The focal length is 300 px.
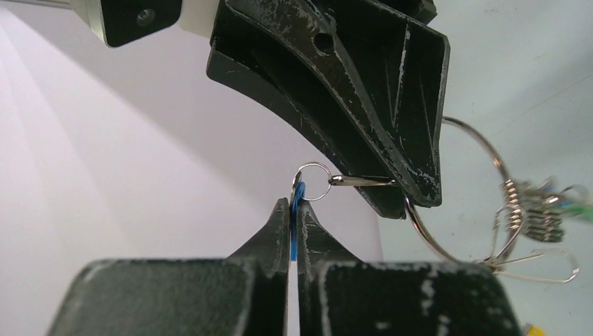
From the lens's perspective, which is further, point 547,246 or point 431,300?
point 547,246

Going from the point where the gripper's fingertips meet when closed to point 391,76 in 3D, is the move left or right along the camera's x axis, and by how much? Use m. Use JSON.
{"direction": "right", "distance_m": 0.044}

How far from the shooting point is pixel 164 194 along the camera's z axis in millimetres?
656

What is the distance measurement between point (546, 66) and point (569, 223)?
0.198 metres

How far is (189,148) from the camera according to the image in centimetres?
69.9

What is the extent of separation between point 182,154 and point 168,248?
0.211 m

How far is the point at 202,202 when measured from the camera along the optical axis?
675mm

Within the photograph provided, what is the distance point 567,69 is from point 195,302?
0.488 metres

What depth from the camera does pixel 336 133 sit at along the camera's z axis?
146 millimetres

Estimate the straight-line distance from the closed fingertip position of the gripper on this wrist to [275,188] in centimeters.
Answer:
58.6

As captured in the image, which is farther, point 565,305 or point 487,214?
point 487,214

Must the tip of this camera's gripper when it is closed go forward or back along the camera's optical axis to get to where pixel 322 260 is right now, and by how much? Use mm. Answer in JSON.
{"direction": "back", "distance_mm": 73}

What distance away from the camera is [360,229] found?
0.759 m

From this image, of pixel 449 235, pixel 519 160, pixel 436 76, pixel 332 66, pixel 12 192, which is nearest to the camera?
pixel 332 66

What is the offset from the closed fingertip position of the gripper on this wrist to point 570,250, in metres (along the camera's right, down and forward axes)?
(0.325, 0.079, 0.206)

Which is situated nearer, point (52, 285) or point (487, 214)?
point (487, 214)

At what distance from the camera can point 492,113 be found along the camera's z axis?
0.454 metres

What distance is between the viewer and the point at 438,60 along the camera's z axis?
14.1cm

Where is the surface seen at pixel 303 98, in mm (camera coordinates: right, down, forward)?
(3, -34, 147)

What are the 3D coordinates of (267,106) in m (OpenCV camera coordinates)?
(-0.016, -0.032, 0.157)

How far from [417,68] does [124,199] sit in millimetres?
655

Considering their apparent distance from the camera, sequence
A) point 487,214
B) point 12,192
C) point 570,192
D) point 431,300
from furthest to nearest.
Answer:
1. point 12,192
2. point 487,214
3. point 570,192
4. point 431,300

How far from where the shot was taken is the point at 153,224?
2.079ft

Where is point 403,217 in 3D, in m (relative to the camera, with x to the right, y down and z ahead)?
(0.050, 0.024, 0.145)

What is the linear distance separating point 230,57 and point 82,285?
12.8 cm

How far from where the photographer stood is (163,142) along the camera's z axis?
0.687m

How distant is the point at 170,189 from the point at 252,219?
0.194 metres
